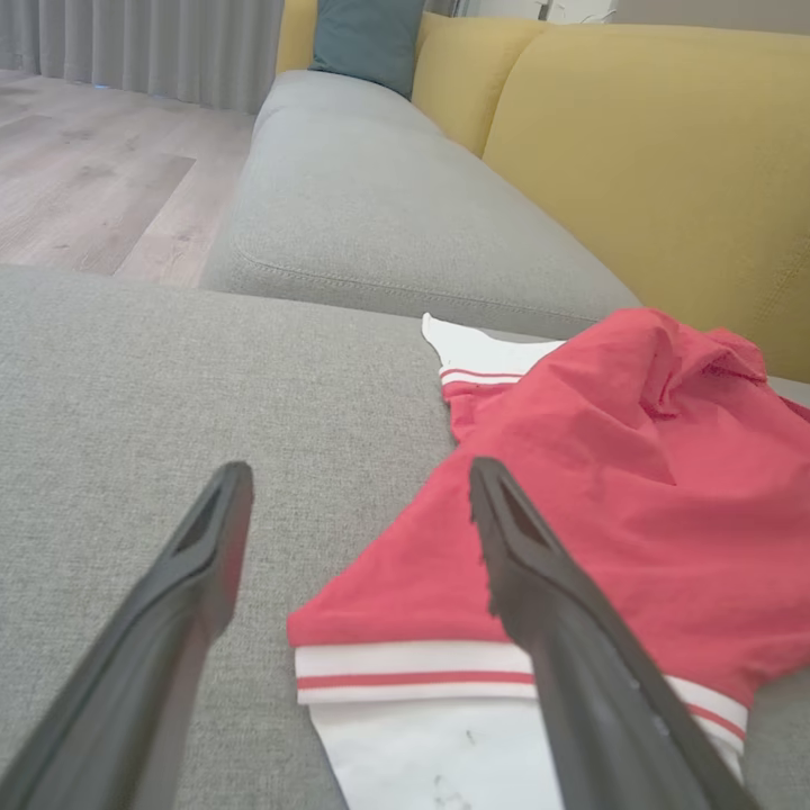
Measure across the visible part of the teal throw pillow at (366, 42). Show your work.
Physical span ≈ 43.4 cm
Edge pixels: (314, 35), (414, 49)
Span in the image = √((414 − 314)² + (49 − 35)²) = 101 px
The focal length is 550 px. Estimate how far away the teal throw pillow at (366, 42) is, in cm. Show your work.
Depth = focal length × physical span ÷ span in the image = 550 × 43.4 ÷ 101 = 236.3 cm
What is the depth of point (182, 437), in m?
0.260
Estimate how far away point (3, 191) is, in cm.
149.0
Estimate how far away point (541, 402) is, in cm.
27.3
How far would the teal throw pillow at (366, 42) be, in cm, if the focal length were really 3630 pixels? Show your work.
Depth = focal length × physical span ÷ span in the image = 3630 × 43.4 ÷ 101 = 1559.8 cm
